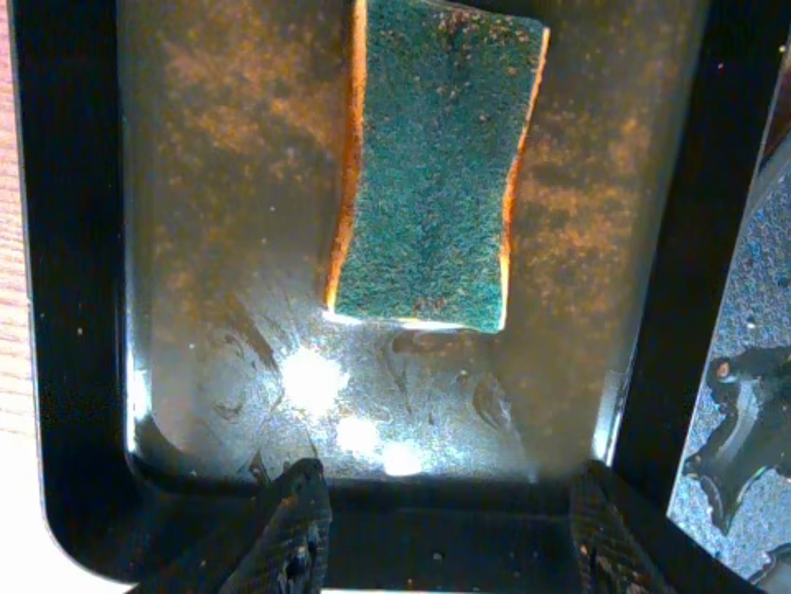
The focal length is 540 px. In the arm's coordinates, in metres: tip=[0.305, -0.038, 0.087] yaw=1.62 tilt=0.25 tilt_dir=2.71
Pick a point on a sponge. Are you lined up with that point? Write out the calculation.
Sponge: at (439, 165)
Where the gripper would land: (416, 330)
Error right in the picture ≈ 0.005 m
Error up in the picture ≈ 0.056 m
Picture right, in the arm's axes = (cos(yaw), sin(yaw)) = (cos(1.62), sin(1.62)) = (-0.049, 0.999)
Picture up, in the arm's axes = (-sin(yaw), cos(yaw)) = (-0.999, -0.049)
Move = error right × picture right + error up × picture up = 0.005 × (-0.049, 0.999) + 0.056 × (-0.999, -0.049) = (-0.056, 0.002) m
New position = tip + move = (0.305, -0.038) + (-0.056, 0.002) = (0.249, -0.036) m
Length of the move = √((-0.056)² + 0.002²) = 0.056 m
Lined up (within 0.02 m)? 0.056 ≥ 0.02, so no
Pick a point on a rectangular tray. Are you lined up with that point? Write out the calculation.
Rectangular tray: at (76, 330)
Where the gripper would land: (416, 330)
Error right in the picture ≈ -0.099 m
Error up in the picture ≈ 0.008 m
Picture right, in the arm's axes = (cos(yaw), sin(yaw)) = (cos(1.62), sin(1.62)) = (-0.049, 0.999)
Picture up, in the arm's axes = (-sin(yaw), cos(yaw)) = (-0.999, -0.049)
Move = error right × picture right + error up × picture up = -0.099 × (-0.049, 0.999) + 0.008 × (-0.999, -0.049) = (-0.003, -0.099) m
New position = tip + move = (0.305, -0.038) + (-0.003, -0.099) = (0.302, -0.137) m
Length of the move = √((-0.003)² + (-0.099)²) = 0.099 m
Lined up (within 0.02 m)? 0.099 ≥ 0.02, so no
